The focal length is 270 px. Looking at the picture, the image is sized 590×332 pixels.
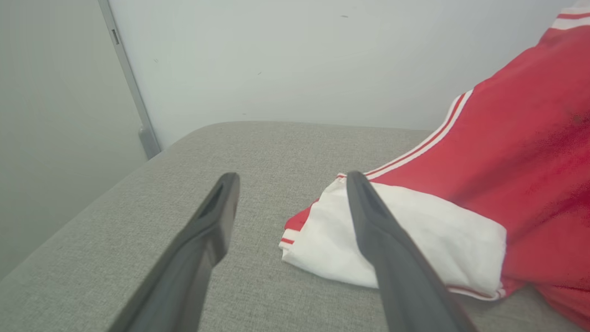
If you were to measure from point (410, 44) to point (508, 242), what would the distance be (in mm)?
480

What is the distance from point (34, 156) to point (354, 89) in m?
0.716

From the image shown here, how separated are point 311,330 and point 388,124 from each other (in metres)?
0.543

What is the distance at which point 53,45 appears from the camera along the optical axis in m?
0.578

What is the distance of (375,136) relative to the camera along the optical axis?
0.422m

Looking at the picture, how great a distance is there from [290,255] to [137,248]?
0.514 feet

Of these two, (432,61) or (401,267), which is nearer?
(401,267)

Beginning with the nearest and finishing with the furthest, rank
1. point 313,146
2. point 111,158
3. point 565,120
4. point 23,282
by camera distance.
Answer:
point 565,120, point 23,282, point 313,146, point 111,158

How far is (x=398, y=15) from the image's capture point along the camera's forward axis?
522 mm

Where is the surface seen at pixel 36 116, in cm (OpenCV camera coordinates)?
(-55.1, -10.5, 56.6)

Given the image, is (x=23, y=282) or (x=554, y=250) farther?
(x=23, y=282)

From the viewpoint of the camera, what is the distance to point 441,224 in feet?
0.591

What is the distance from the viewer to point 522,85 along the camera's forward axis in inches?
7.48

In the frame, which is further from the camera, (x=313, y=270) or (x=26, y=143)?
(x=26, y=143)

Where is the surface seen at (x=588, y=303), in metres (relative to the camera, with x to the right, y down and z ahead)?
(0.182, 0.086, 0.153)

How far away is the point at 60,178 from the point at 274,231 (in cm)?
64.2

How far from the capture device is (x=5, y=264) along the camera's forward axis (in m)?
0.527

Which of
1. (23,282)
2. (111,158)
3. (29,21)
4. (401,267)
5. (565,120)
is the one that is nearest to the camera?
(401,267)

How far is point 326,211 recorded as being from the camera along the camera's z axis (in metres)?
0.223

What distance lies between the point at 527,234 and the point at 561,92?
0.322 ft

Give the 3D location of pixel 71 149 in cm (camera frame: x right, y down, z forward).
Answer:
(-53.7, -4.1, 64.6)

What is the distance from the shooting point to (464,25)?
0.497 meters

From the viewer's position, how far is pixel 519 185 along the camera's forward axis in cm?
18.3
